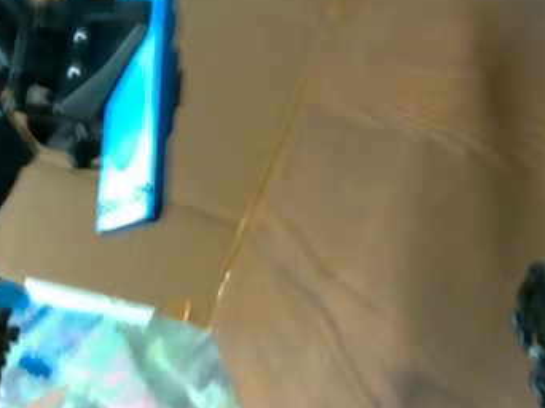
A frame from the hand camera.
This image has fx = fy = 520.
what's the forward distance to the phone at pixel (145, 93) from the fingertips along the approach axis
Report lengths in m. It's 0.153m.
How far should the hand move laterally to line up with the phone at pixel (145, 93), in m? Maybe 0.044m left.
